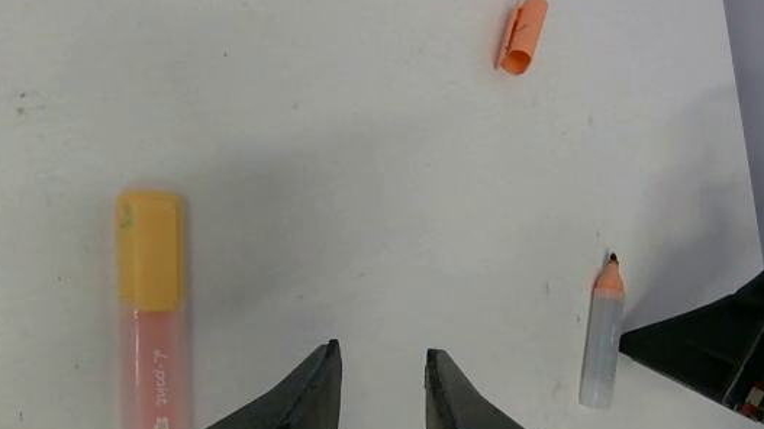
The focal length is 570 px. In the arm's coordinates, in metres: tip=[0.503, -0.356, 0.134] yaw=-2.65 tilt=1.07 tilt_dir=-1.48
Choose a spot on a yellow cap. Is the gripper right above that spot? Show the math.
Yellow cap: at (151, 216)
Where the gripper would land: (236, 343)
Error right in the picture ≈ -0.040 m
Error up in the picture ≈ 0.046 m
Picture right, in the arm's axes = (cos(yaw), sin(yaw)) = (cos(-2.65), sin(-2.65)) = (-0.882, -0.472)
Picture up, in the arm's axes = (-sin(yaw), cos(yaw)) = (0.472, -0.882)
Move = error right * picture right + error up * picture up = -0.040 * (-0.882, -0.472) + 0.046 * (0.472, -0.882) = (0.057, -0.022) m
Goal = tip + move = (0.503, -0.356) + (0.057, -0.022) = (0.560, -0.378) m
Length of the move = sqrt(0.057^2 + (-0.022)^2) = 0.061 m
Lined up (within 0.02 m)? 0.061 >= 0.02, so no
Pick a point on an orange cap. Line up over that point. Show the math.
Orange cap: at (525, 26)
Where the gripper would land: (236, 343)
Error right in the picture ≈ 0.145 m
Error up in the picture ≈ 0.174 m
Picture right, in the arm's axes = (cos(yaw), sin(yaw)) = (cos(-2.65), sin(-2.65)) = (-0.882, -0.472)
Picture up, in the arm's axes = (-sin(yaw), cos(yaw)) = (0.472, -0.882)
Move = error right * picture right + error up * picture up = 0.145 * (-0.882, -0.472) + 0.174 * (0.472, -0.882) = (-0.046, -0.222) m
Goal = tip + move = (0.503, -0.356) + (-0.046, -0.222) = (0.457, -0.578) m
Length of the move = sqrt((-0.046)^2 + (-0.222)^2) = 0.227 m
Lined up to begin with (within 0.02 m)? 0.227 >= 0.02, so no
